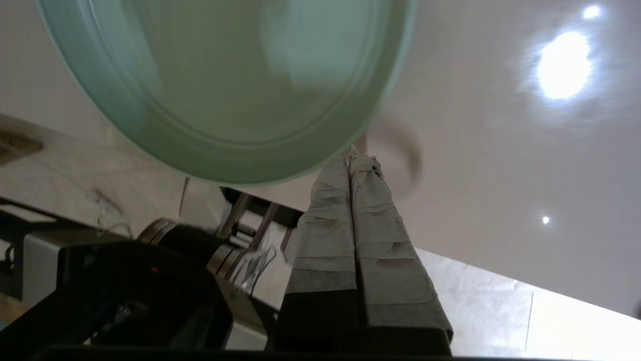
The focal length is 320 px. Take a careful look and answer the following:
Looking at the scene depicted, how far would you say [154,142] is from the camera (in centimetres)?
21.7

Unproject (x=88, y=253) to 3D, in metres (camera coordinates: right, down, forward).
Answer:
(-0.325, 0.098, 0.436)

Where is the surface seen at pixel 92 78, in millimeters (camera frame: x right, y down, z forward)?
(-150, -67, 205)

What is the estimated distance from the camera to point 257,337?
1.345ft

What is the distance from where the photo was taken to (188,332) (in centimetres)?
38.9

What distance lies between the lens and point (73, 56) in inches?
7.83

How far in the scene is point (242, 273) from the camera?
1.544 feet

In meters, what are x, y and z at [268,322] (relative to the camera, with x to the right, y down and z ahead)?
(-0.074, 0.187, 0.427)

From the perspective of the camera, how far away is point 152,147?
215 millimetres

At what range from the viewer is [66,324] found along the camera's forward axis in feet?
1.185

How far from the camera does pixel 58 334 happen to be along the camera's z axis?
0.351m

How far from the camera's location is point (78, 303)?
38.0 centimetres
